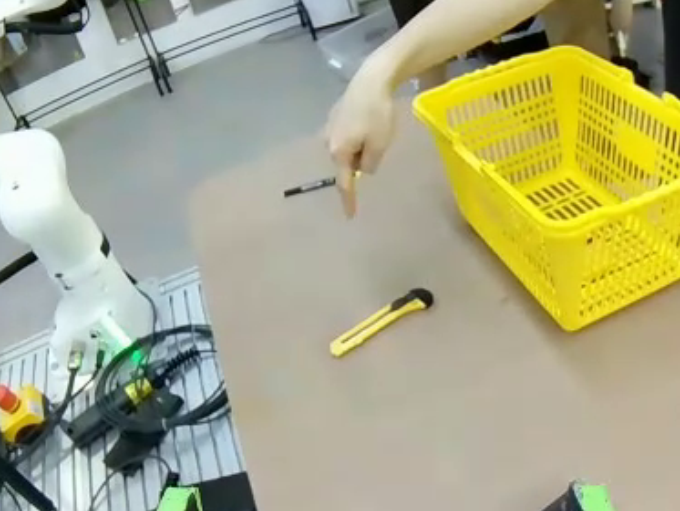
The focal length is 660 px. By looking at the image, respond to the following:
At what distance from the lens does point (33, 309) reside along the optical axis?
2666 millimetres

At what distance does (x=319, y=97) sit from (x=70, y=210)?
103.14 inches

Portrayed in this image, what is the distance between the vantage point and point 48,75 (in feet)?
13.69

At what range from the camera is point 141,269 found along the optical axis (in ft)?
8.72

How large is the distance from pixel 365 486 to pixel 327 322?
25.3 centimetres

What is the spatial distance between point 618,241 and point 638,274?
0.09 metres

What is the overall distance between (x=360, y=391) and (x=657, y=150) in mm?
460

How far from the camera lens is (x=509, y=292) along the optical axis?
796 mm

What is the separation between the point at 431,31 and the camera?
712 millimetres

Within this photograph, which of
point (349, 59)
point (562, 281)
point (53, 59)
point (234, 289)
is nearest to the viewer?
point (562, 281)

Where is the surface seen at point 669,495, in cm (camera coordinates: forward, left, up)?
(53.7, -30.8, -22.2)

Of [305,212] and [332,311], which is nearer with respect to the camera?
[332,311]

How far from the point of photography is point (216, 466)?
0.89 metres

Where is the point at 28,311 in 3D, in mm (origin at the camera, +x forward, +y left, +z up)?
(2661, 1359, -225)

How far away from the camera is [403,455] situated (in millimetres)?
658

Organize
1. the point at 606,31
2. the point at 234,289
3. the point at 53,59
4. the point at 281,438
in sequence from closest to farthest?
the point at 281,438
the point at 234,289
the point at 606,31
the point at 53,59

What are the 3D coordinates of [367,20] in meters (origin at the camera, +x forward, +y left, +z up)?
(4.020, -0.160, 1.485)

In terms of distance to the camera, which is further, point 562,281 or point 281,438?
point 281,438

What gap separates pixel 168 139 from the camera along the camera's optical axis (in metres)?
3.57

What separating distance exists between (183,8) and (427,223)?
3.83m

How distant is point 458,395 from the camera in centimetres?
69.8

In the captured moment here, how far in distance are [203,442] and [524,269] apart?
0.52 metres

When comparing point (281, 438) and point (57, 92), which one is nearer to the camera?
point (281, 438)
